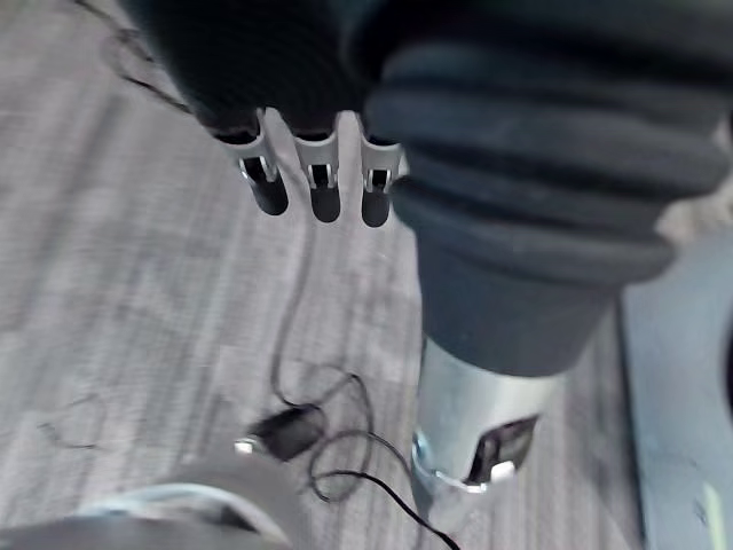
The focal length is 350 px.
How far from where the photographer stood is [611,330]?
0.748 m

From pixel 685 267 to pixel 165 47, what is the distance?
0.794m

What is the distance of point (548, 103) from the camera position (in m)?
0.072

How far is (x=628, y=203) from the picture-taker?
8.5 centimetres

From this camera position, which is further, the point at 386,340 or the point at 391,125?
the point at 386,340

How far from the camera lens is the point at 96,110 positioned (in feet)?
2.041

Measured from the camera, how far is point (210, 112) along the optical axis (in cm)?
12.9

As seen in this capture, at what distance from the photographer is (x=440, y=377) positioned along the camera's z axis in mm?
159

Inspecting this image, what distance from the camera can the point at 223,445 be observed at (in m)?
0.524

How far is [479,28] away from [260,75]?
0.338ft

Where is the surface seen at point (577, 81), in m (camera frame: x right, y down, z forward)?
(0.042, -0.042, 0.072)

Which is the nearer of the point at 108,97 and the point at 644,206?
the point at 644,206

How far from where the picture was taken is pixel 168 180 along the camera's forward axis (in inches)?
24.33

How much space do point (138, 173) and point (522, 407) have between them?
0.708 metres

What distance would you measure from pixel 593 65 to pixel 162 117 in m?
0.776

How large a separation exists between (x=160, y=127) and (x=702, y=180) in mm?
780

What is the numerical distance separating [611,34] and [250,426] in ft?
1.952

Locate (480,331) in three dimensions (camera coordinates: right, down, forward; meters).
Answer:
(0.037, 0.016, 0.122)

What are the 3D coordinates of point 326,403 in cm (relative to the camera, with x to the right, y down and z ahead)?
(-8.1, 19.7, 57.8)

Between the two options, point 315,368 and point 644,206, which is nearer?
point 644,206

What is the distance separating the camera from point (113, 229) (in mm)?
574
